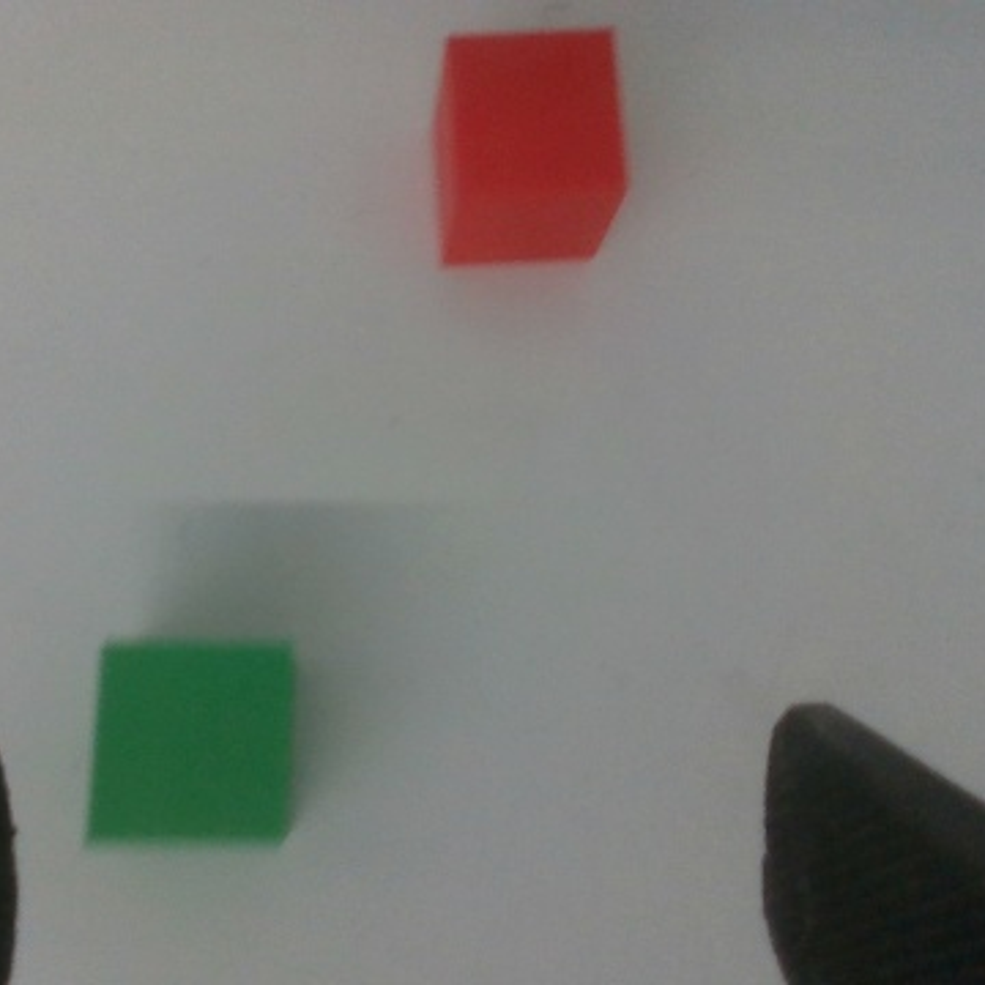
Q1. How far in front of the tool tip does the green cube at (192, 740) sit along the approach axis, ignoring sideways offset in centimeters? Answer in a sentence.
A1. That'd be 16.9 cm.

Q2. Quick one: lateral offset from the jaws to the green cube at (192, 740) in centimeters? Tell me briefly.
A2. Maybe 4.6 cm left.

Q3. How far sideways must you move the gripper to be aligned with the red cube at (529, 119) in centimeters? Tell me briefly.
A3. Roughly 4.4 cm right for the red cube at (529, 119).

